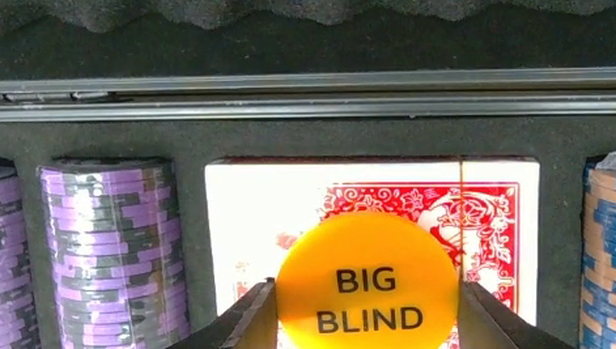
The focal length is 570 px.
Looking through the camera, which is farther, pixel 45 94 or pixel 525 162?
pixel 45 94

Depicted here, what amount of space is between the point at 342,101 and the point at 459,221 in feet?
0.147

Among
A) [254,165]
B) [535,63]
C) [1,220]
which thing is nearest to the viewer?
[535,63]

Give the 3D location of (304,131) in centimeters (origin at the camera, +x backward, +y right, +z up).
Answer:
(-15.8, -0.1, 1.2)

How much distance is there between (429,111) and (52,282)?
12.9cm

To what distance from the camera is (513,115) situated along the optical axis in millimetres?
143

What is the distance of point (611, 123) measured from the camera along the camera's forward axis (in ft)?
0.451

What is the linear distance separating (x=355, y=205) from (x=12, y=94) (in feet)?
0.342

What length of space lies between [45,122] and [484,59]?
0.128m

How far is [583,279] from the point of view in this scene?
146 millimetres

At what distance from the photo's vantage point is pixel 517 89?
0.140 meters

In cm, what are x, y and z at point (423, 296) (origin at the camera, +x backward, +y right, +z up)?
(-14.1, 2.9, -3.0)

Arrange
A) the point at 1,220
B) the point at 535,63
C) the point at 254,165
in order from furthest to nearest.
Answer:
1. the point at 1,220
2. the point at 254,165
3. the point at 535,63

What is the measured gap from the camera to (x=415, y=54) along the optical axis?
0.141 meters

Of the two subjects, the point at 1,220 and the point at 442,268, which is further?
the point at 1,220

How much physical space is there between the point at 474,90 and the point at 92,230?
0.110 metres

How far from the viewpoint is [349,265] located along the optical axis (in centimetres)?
14.2

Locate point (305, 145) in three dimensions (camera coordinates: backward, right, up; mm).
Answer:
(-159, 0, 8)

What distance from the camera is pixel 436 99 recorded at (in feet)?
0.477

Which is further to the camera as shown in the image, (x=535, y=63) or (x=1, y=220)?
(x=1, y=220)

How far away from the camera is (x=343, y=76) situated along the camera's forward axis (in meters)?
0.146

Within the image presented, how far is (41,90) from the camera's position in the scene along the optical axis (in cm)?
17.0

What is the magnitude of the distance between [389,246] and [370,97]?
0.040m
